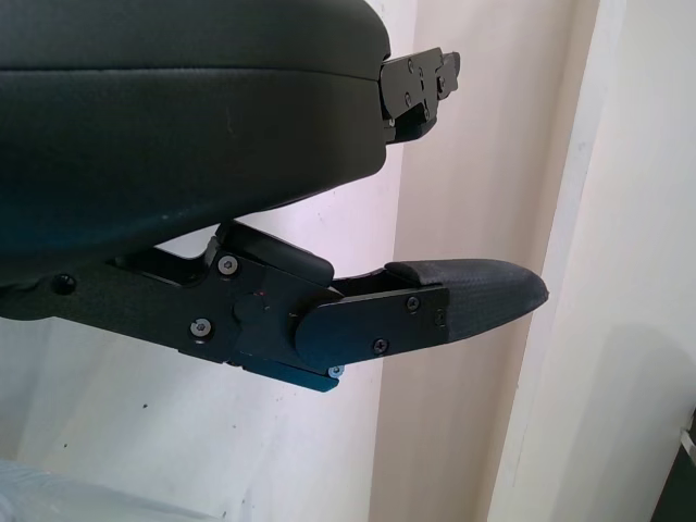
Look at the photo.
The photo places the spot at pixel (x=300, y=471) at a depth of 15in.
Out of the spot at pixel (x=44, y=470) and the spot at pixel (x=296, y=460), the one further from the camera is the spot at pixel (x=296, y=460).
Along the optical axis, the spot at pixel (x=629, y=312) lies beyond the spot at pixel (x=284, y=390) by 11in.
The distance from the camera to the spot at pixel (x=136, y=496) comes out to 8in.
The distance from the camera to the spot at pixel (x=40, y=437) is 6in.
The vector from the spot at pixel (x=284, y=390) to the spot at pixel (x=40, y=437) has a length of 8in.
